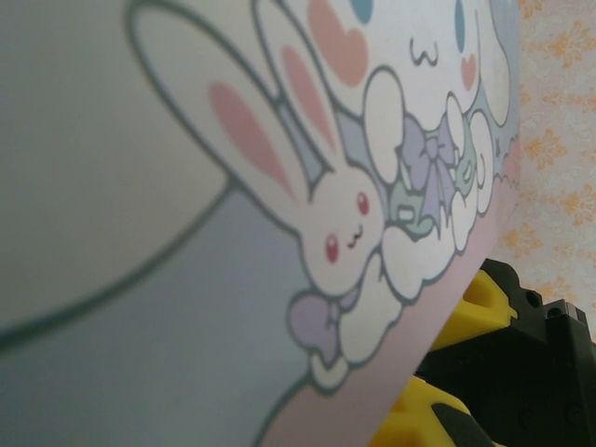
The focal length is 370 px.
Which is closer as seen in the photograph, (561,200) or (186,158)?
(186,158)

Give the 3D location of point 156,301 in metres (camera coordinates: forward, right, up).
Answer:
(0.039, -0.015, -0.008)

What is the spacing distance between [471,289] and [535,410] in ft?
0.14

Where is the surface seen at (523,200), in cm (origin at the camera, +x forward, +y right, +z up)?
(56.1, 35.6, 3.7)

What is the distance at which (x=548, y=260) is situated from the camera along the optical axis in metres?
0.55

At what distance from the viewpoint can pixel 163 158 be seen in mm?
40

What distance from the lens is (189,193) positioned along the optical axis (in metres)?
0.04

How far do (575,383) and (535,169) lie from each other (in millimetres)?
532

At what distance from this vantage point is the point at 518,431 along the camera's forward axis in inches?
4.71

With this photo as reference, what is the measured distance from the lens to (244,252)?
1.82 inches

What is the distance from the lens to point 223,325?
0.04m

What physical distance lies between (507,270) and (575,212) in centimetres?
51.6

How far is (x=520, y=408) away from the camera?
0.403 ft

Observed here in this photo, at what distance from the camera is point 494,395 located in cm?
13.3

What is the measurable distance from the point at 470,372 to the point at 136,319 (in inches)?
5.77

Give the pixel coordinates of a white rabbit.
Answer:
(339, 232)

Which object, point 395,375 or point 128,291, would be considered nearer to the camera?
point 128,291

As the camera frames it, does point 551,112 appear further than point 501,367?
Yes
